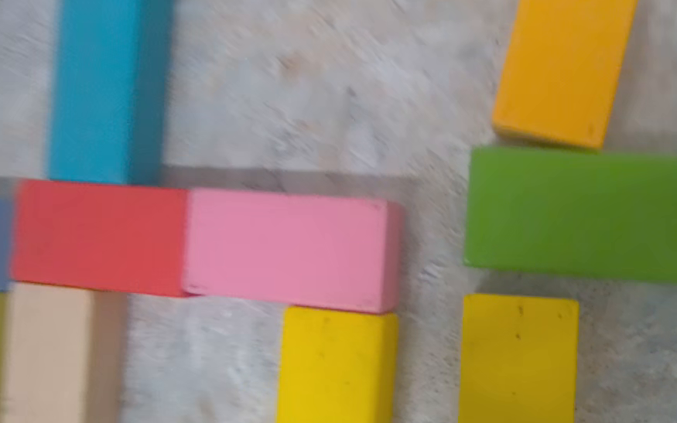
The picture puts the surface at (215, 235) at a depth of 163 millimeters.
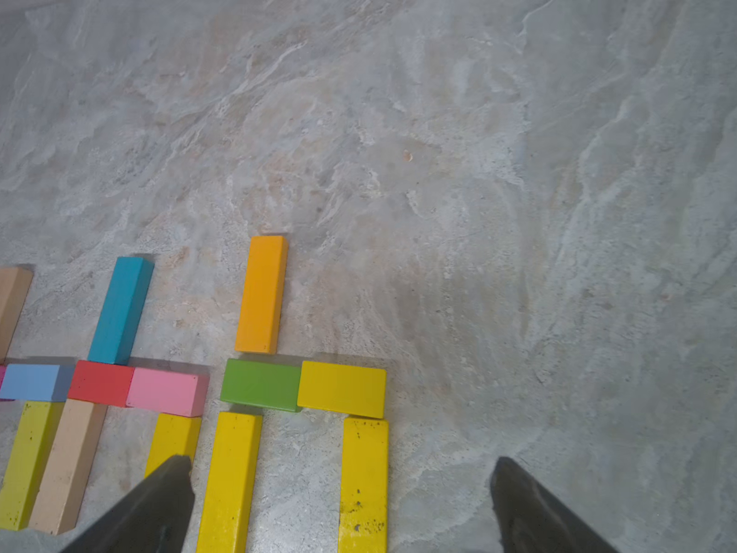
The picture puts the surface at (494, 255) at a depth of 243 millimeters.
